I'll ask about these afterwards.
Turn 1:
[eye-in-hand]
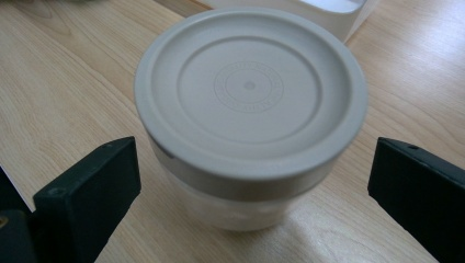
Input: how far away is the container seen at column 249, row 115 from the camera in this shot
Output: about 80 millimeters
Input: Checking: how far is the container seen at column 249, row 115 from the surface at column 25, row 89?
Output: about 203 millimeters
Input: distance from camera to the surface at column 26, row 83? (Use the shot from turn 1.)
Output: about 191 millimeters
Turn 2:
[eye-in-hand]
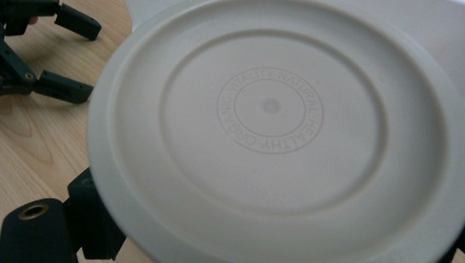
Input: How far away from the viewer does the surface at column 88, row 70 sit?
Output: about 255 millimeters
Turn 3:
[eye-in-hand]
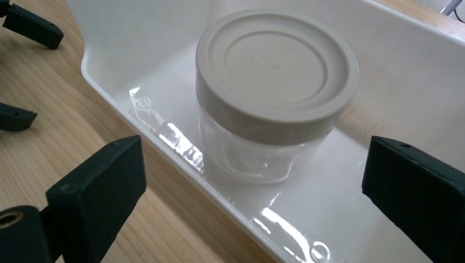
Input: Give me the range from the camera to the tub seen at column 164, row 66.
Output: about 223 millimeters
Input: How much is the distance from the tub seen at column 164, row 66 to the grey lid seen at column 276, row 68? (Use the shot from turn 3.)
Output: about 138 millimeters
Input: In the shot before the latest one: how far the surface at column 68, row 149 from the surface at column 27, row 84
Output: about 59 millimeters
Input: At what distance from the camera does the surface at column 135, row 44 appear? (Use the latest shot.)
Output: about 191 millimeters
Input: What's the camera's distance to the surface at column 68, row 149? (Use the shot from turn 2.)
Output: about 204 millimeters
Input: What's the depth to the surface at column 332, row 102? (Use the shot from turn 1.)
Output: about 80 millimeters
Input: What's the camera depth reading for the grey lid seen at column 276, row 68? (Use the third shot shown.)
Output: about 119 millimeters
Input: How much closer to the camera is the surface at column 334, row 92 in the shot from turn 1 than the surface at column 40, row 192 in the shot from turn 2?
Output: 104 millimeters
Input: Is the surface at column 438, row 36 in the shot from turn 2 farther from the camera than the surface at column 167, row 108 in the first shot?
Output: yes
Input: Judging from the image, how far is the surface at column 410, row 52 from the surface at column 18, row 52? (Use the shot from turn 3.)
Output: about 331 millimeters
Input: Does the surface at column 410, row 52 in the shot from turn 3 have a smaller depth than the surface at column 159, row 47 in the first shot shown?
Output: no
